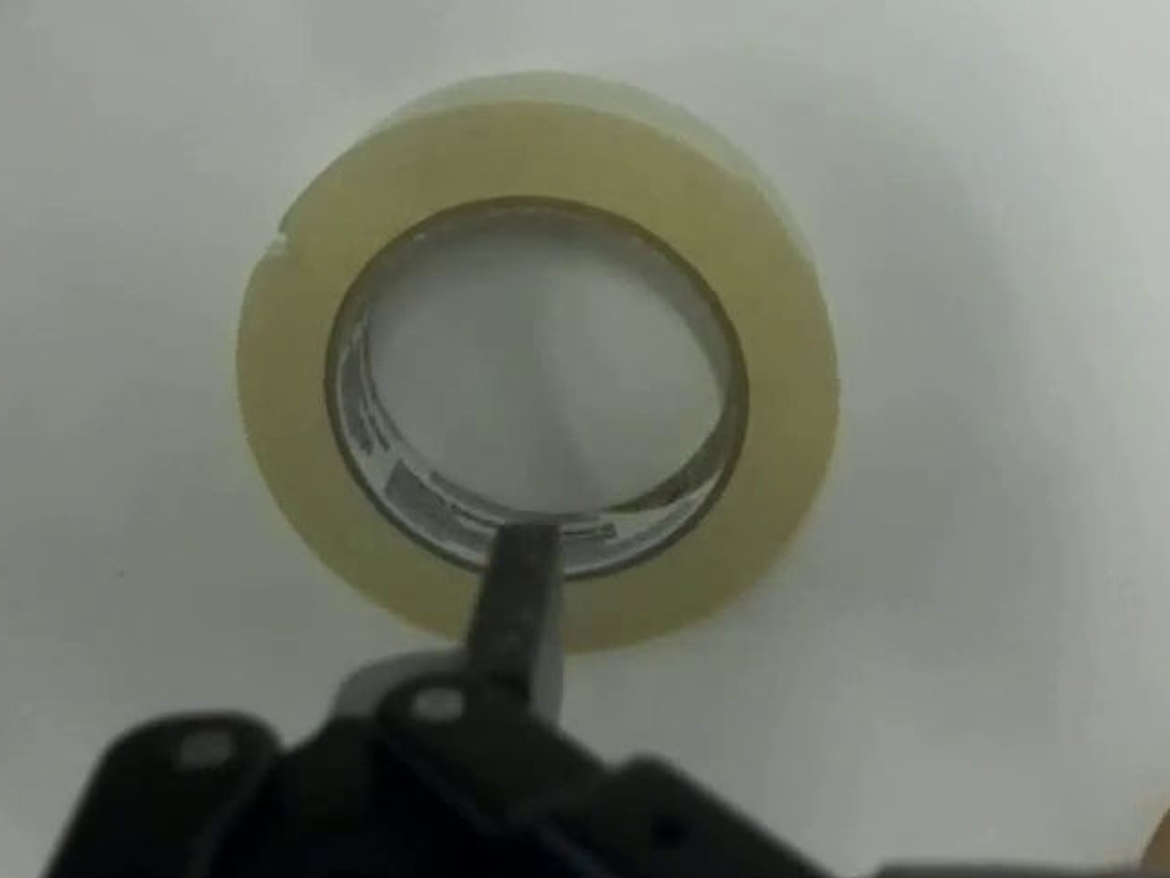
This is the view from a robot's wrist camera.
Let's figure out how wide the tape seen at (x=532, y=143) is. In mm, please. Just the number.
118

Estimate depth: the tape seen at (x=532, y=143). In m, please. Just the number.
0.240

